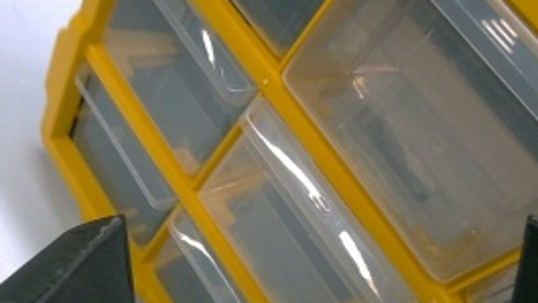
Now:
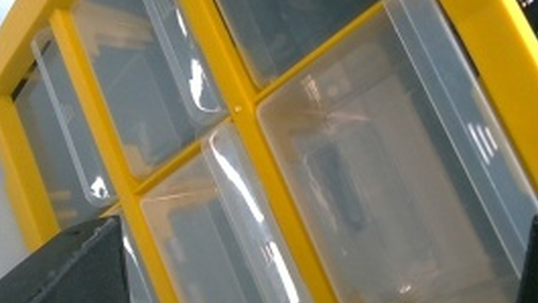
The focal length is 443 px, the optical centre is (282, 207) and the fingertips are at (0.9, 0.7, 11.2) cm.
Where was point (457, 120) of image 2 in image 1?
[470, 20]
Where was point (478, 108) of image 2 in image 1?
[489, 5]
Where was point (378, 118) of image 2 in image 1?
[406, 67]
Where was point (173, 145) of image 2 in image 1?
[215, 137]
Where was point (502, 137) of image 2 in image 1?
[521, 25]
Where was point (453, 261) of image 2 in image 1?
[516, 189]
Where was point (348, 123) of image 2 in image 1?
[377, 76]
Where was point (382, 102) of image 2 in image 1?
[405, 49]
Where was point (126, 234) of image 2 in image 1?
[192, 228]
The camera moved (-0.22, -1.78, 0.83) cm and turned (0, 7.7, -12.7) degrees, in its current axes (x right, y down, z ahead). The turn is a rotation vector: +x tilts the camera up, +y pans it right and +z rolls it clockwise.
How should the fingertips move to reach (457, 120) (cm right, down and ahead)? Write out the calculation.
In image 1: (470, 20)
Lens distortion: small
Corrected for the turn = (470, 20) rotated by (0, -7.7, 12.7) degrees = (437, 67)
Parallax in y = 67 - 120 = -53 px
Pixels from centre = 67 - 207 = -140 px
Depth = (focal length × move down - pixels from centre × move ahead) / parallax = (443 × (-1.78) - (-140) × 0.83) / (-53) = (-788.54 - (-116.2)) / (-53) = -672.34 / (-53) = 12.7 cm
Right of the camera = (x - centre x) × depth / focal length = (457 - 282) × 12.7 / 443 = 5.0 cm
Down from the camera = (y - centre y) × depth / focal length = (120 - 207) × 12.7 / 443 = -2.5 cm
Offset = (right, down, depth) - fingertips = (5.0, -2.5, 12.7) - (0.9, 0.7, 11.2) = (4.1, -3.2, 1.5) cm
Between the fingers? no
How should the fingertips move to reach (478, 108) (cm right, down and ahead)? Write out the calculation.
In image 1: (489, 5)
Lens distortion: small
Corrected for the turn = (489, 5) rotated by (0, -7.7, 12.7) degrees = (457, 58)
Parallax in y = 58 - 108 = -50 px
Pixels from centre = 58 - 207 = -149 px
Depth = (focal length × move down - pixels from centre × move ahead) / parallax = (443 × (-1.78) - (-149) × 0.83) / (-50) = (-788.54 - (-123.67)) / (-50) = -664.87 / (-50) = 13.3 cm
Right of the camera = (x - centre x) × depth / focal length = (478 - 282) × 13.3 / 443 = 5.9 cm
Down from the camera = (y - centre y) × depth / focal length = (108 - 207) × 13.3 / 443 = -3.0 cm
Offset = (right, down, depth) - fingertips = (5.9, -3.0, 13.3) - (0.9, 0.7, 11.2) = (5.0, -3.7, 2.1) cm
Between the fingers? no
